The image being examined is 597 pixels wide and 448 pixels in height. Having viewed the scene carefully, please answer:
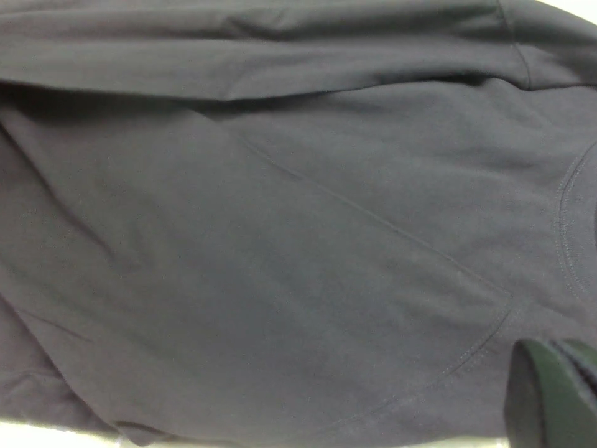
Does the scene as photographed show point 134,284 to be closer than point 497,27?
Yes

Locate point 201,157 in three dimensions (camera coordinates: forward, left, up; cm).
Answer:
(38.1, 6.3, 4.4)

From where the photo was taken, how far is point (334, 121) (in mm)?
396

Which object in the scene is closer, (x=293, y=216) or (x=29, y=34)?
(x=293, y=216)

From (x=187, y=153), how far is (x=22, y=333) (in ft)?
0.474

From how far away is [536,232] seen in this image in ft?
1.164

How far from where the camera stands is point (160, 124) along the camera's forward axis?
393mm

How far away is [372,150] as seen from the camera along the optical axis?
1.262 ft

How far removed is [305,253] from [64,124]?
0.184 metres

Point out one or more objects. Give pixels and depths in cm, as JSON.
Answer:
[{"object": "long-sleeved shirt", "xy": [311, 218], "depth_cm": 36.1}]

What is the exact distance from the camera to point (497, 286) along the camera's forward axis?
33.8 centimetres

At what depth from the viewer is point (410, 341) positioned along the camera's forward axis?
32.3 cm

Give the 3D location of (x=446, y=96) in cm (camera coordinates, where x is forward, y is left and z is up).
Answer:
(40.5, -10.7, 9.3)

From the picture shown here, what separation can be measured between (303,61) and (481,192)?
0.161m

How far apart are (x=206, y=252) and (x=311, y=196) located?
0.249 feet

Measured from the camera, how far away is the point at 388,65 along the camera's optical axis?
0.416m

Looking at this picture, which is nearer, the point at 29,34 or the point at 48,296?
the point at 48,296

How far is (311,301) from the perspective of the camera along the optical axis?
13.19 inches
